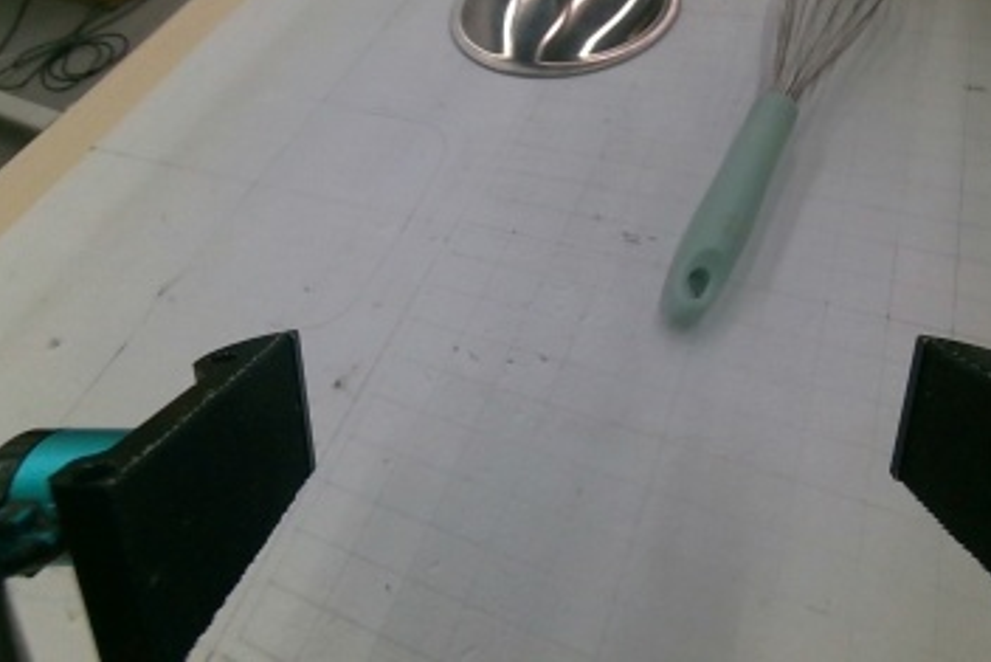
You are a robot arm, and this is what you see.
1. How much jaw opening does the pale green handle require? Tell me briefly.
I'd say 2.3 cm.
